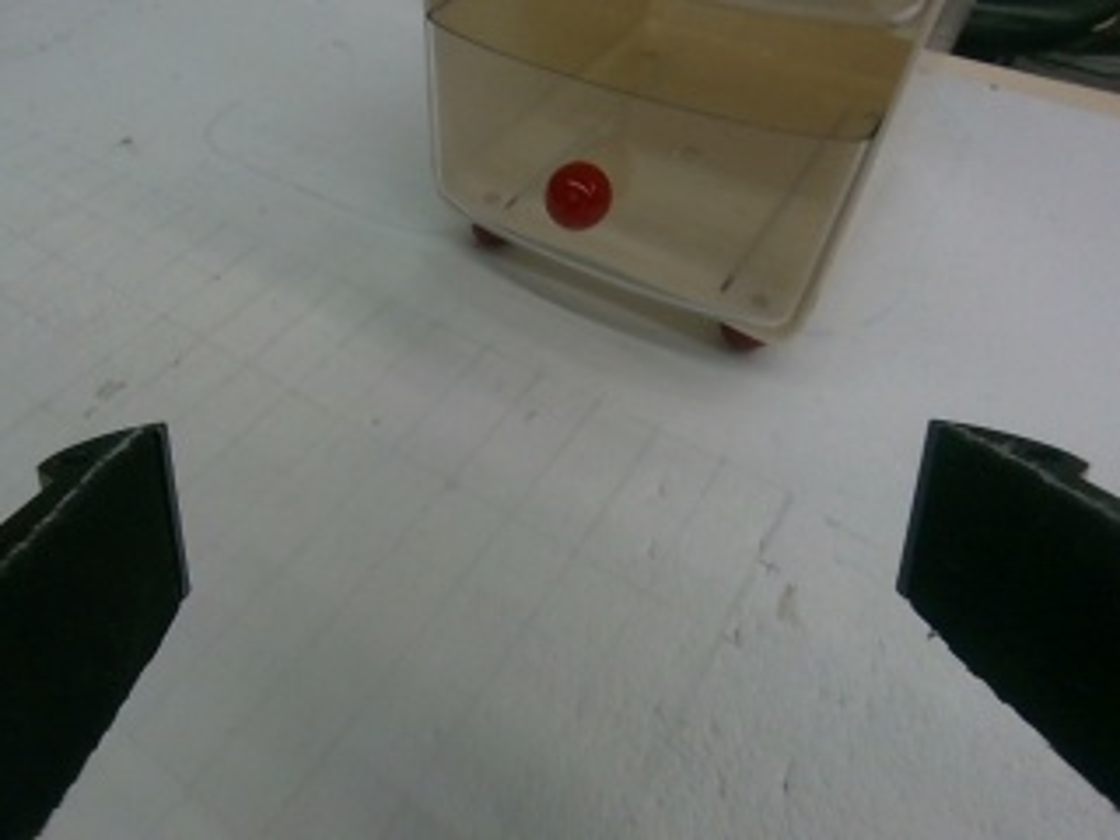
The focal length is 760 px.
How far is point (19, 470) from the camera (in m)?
0.21
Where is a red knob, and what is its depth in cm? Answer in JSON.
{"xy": [575, 194], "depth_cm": 19.3}
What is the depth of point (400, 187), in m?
0.29
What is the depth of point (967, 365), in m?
0.23
